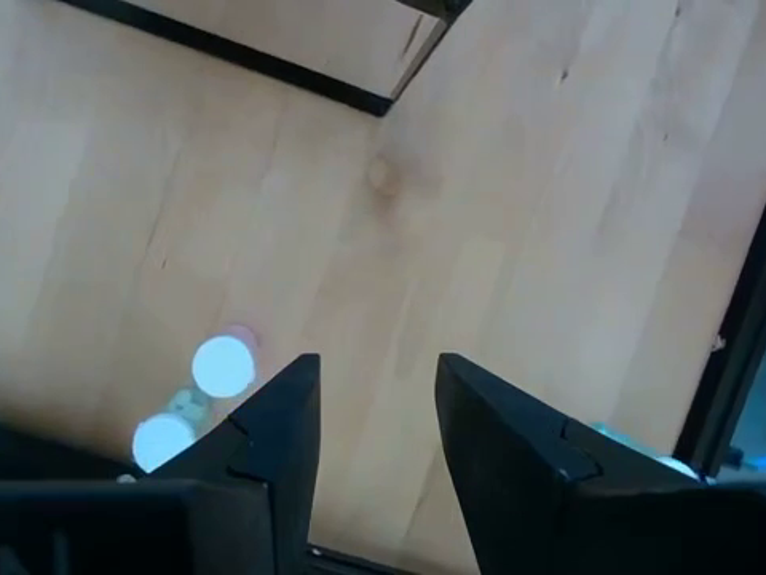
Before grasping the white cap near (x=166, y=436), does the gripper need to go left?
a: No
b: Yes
b
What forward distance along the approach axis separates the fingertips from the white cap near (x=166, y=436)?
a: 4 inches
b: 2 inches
a
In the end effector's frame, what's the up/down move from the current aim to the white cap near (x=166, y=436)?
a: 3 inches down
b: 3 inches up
a
